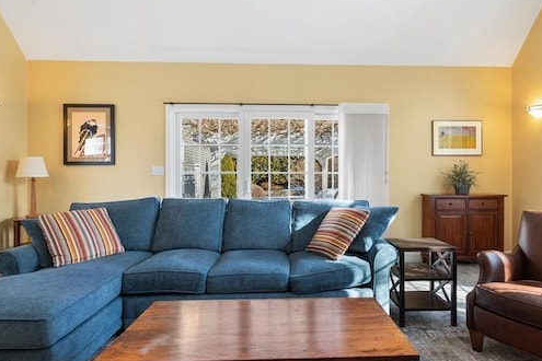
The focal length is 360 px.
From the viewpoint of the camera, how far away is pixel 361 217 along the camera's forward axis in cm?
282

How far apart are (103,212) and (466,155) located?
4.35 meters

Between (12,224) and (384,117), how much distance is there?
472cm

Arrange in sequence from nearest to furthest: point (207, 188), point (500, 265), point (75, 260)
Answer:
point (500, 265) < point (75, 260) < point (207, 188)

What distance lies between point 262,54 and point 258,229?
247 cm

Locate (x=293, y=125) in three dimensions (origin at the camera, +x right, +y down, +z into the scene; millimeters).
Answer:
(310, -727, 4688)

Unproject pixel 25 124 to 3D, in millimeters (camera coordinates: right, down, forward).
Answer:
(-3038, -701, 4665)

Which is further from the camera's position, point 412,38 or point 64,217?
point 412,38

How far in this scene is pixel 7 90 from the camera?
434cm

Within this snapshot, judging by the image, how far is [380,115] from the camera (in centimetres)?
460

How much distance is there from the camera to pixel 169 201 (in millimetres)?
3373

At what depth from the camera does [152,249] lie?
10.4ft

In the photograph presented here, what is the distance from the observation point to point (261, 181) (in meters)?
4.71

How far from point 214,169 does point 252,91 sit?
1.13 meters

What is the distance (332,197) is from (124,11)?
3318 mm

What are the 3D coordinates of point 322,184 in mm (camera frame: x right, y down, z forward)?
(693, 51, 4722)

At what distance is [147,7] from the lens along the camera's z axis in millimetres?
4115

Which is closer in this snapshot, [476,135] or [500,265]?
[500,265]

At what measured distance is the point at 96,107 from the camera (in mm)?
4654

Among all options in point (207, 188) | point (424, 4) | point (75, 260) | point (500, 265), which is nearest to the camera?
point (500, 265)

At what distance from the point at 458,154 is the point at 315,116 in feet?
6.49

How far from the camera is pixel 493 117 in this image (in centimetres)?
462

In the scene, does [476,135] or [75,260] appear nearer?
[75,260]
